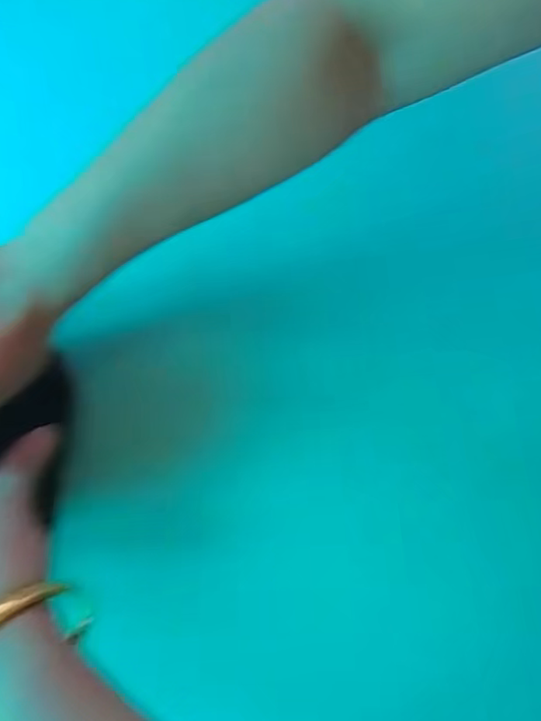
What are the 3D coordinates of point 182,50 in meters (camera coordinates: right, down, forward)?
(-0.103, -0.356, 0.644)

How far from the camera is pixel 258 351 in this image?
39.3 cm

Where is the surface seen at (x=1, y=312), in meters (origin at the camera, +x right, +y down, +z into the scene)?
(-0.131, -0.025, 0.299)

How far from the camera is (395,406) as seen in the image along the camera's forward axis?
38.9 centimetres

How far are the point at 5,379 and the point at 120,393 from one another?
95mm

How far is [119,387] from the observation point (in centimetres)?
39.3

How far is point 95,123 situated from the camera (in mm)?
701

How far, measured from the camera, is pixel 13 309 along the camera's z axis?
0.300 m

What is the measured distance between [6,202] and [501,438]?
1.955 ft

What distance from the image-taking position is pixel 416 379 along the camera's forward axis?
388mm

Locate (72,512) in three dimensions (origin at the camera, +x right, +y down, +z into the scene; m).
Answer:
(-0.114, 0.082, 0.382)

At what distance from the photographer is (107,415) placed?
0.391 meters

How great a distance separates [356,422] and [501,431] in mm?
83

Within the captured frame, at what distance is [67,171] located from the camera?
0.722 metres

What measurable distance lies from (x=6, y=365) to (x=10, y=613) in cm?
10.7

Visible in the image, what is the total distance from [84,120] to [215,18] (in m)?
0.204

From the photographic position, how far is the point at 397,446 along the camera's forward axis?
385 mm
